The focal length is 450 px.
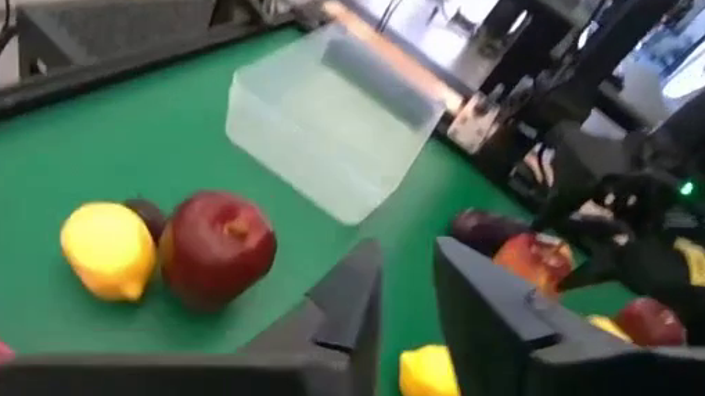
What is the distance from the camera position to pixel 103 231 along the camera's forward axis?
0.290m

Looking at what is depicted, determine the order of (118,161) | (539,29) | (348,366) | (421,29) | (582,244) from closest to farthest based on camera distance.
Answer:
(348,366)
(118,161)
(582,244)
(539,29)
(421,29)

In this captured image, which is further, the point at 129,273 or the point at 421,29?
the point at 421,29

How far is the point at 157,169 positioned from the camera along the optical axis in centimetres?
39.5

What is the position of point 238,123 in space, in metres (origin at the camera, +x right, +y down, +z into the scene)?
(-0.112, -0.073, 0.442)

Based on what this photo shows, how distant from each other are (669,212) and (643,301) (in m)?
0.191

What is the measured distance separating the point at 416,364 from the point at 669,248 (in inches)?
8.49

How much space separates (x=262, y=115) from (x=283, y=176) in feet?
0.220

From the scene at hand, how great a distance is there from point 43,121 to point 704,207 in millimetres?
535

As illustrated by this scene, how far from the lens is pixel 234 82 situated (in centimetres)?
41.6

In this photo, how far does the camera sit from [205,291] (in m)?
0.290

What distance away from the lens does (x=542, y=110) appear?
551mm

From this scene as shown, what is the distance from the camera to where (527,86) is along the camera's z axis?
0.577 m

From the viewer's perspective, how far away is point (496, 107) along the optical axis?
75.3 cm

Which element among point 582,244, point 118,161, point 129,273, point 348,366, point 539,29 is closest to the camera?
point 348,366

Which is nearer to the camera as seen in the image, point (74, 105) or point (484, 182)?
point (74, 105)

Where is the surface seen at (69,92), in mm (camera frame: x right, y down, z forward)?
(-251, -94, 399)

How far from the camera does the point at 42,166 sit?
34.7 centimetres

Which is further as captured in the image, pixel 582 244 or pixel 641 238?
pixel 582 244

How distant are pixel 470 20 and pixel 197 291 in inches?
146.52

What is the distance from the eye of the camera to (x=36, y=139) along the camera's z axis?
361 millimetres

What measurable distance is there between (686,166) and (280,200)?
1.120 feet

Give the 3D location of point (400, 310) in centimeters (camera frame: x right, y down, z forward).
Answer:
(4.5, 10.4, 41.8)
